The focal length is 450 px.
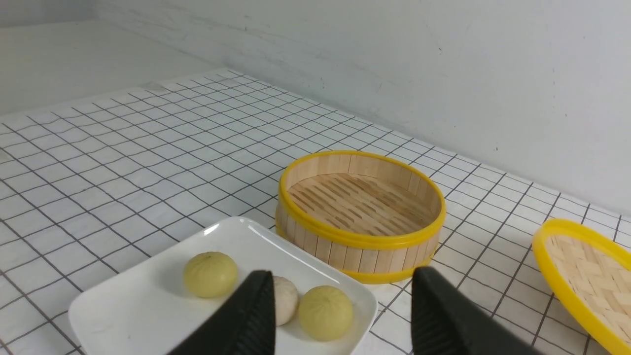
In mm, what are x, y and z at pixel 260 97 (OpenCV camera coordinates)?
(-153, -208, 1057)

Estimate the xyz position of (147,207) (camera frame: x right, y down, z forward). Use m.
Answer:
(-0.246, 0.030, 0.621)

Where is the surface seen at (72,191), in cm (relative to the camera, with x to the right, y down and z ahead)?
(-35.7, 0.8, 63.5)

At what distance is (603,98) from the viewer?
70.7 cm

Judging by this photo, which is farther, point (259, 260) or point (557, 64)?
point (557, 64)

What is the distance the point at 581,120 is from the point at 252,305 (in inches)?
31.10

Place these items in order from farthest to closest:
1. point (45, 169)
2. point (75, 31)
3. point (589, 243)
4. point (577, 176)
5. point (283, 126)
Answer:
point (75, 31) → point (283, 126) → point (577, 176) → point (45, 169) → point (589, 243)

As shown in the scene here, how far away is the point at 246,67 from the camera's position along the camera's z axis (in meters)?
1.18

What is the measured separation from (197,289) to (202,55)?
3.153ft

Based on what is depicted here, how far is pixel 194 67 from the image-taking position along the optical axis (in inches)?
48.07

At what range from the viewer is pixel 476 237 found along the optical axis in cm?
64.2

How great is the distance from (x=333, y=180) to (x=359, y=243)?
0.19m

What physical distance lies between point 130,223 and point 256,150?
285 mm

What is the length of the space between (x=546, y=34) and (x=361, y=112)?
402 millimetres

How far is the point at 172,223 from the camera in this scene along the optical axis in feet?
1.95

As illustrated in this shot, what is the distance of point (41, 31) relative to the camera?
1374 mm

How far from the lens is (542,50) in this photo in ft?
2.41

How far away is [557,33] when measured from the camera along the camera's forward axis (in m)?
0.71

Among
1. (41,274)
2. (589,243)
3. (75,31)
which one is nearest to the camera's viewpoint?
(41,274)

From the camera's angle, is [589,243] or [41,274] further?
[589,243]

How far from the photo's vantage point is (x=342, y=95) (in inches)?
40.12

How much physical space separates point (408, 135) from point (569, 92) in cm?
31.2

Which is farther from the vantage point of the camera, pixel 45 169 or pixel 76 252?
pixel 45 169
